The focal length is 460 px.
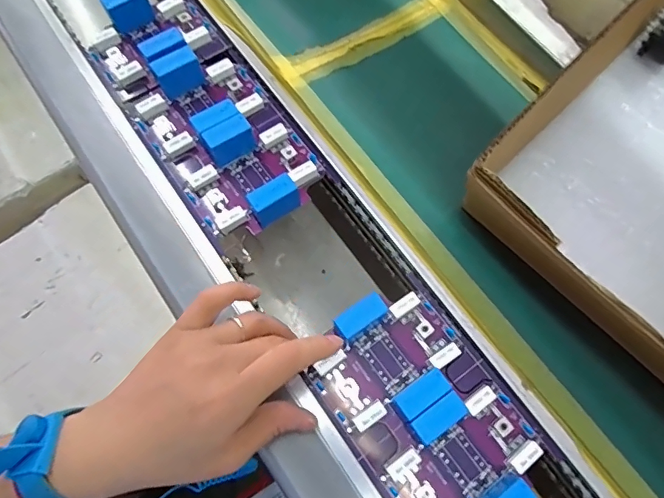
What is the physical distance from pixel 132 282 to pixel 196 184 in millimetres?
282

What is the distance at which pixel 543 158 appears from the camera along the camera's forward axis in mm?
338

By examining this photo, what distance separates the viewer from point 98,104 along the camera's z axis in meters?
0.393

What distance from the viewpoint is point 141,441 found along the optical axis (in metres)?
0.238

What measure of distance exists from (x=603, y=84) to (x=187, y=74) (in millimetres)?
331

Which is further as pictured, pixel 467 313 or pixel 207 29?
pixel 207 29

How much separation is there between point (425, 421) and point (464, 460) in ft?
0.153

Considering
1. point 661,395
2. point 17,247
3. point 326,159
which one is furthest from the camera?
point 17,247

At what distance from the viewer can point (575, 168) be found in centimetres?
33.4

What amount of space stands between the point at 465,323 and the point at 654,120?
207 millimetres

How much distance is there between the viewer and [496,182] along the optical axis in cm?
28.5

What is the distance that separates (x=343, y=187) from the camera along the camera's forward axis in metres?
0.375

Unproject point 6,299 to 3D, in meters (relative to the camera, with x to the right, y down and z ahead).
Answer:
(-0.395, 0.064, 0.582)

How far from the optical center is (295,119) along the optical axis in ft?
1.298

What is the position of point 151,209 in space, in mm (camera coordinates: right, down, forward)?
(-136, -29, 360)

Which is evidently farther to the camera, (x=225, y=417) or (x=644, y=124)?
(x=644, y=124)

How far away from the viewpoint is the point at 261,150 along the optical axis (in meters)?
0.383

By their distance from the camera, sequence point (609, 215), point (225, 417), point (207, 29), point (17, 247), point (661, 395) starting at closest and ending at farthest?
point (225, 417) → point (661, 395) → point (609, 215) → point (207, 29) → point (17, 247)

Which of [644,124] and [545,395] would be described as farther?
[644,124]

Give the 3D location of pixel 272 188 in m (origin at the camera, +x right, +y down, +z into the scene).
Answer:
(-0.042, -0.043, 0.339)

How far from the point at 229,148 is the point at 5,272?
0.416 meters

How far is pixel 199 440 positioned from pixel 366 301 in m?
0.132

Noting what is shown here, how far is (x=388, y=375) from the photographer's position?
312 millimetres
